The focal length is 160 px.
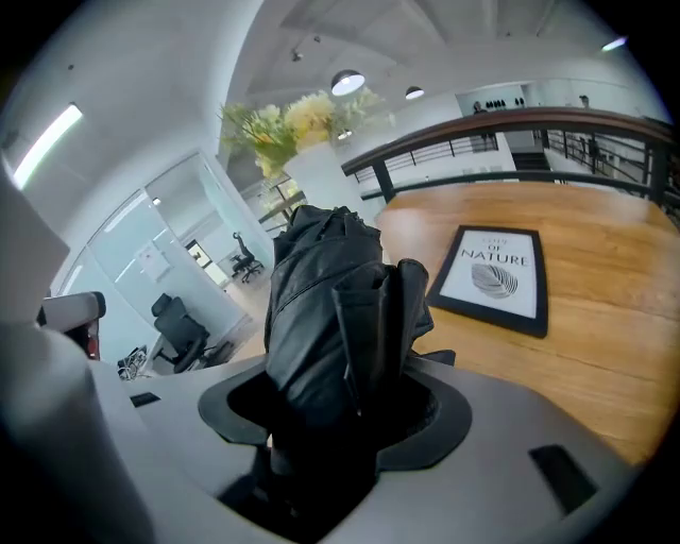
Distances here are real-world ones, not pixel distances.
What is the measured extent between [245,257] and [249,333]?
7.525ft

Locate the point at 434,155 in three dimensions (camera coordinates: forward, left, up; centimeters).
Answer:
(403.6, -292.4, 368.5)

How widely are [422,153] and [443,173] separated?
37.67 inches

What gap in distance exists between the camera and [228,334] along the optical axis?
2.102m

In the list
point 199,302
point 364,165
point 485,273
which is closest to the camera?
point 485,273

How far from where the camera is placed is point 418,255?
0.303 m

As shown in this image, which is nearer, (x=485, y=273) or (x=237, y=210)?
(x=485, y=273)

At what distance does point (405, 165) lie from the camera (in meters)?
4.691

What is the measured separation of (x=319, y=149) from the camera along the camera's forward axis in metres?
0.182

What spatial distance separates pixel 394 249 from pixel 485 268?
19.3cm

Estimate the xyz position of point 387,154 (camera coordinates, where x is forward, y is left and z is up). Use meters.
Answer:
(0.653, -0.218, 0.559)

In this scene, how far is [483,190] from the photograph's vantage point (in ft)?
1.189

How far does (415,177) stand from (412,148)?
5257 millimetres

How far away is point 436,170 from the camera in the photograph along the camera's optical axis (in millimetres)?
4155

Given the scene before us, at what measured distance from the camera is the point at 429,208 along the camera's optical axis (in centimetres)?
42.9

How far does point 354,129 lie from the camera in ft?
14.502

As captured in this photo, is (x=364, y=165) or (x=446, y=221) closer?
(x=446, y=221)
